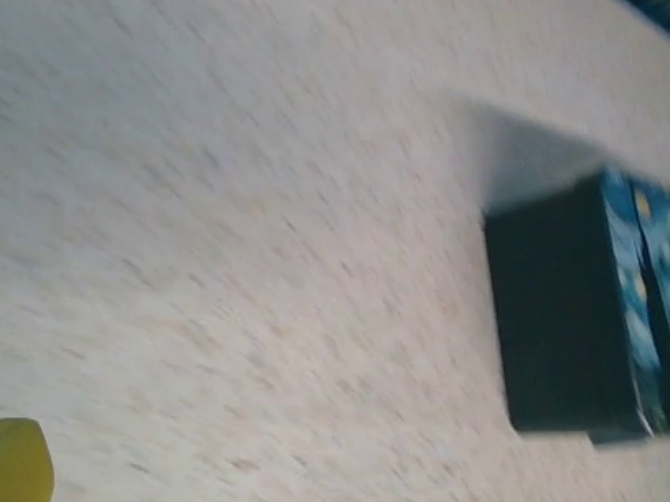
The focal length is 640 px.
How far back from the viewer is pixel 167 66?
261 millimetres

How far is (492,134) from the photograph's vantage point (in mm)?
390

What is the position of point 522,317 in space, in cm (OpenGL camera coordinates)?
(9.8, -3.5, -33.3)

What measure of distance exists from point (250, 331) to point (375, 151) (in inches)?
4.66

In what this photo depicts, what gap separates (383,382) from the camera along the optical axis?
292 millimetres

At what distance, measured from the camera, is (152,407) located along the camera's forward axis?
0.226 m

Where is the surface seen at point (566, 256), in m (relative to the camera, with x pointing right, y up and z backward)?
(0.115, -0.003, -0.314)

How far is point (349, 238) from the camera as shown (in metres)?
0.299

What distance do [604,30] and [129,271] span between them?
0.464 m

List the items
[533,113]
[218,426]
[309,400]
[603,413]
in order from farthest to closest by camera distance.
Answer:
[533,113] → [603,413] → [309,400] → [218,426]

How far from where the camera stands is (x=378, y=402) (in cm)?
28.7

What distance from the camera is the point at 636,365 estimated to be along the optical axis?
0.283 m

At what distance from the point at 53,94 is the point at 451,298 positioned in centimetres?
20.6

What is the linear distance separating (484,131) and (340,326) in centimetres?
17.1

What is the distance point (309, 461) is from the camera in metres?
0.259

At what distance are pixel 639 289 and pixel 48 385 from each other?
25.5 cm

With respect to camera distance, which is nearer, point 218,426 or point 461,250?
point 218,426

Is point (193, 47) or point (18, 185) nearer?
point (18, 185)

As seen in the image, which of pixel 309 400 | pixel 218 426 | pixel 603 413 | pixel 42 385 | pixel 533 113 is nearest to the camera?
pixel 42 385

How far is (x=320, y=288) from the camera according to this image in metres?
0.282

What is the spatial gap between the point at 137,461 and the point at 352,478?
9.1 cm

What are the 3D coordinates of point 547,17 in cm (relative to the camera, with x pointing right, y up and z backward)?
(16.0, 17.6, -47.0)

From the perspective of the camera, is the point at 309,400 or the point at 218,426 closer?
the point at 218,426
